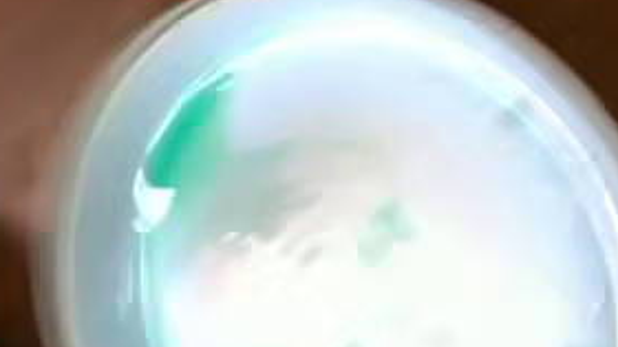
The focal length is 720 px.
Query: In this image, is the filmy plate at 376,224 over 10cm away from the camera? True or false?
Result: True.
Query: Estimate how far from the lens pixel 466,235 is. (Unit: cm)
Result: Roughly 20.1cm from the viewpoint.
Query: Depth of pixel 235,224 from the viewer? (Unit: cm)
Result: That's 23.4cm.
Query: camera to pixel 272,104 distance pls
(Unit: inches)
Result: 8.7in or so.
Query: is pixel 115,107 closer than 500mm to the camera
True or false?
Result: True.
